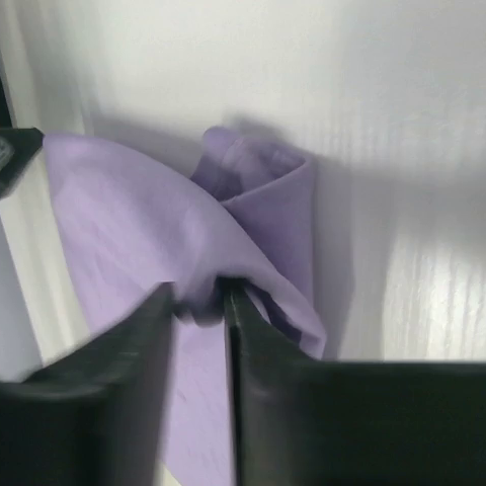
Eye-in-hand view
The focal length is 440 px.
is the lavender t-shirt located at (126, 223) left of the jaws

yep

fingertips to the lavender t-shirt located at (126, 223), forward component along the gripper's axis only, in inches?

The lavender t-shirt located at (126, 223): 2.5 inches.

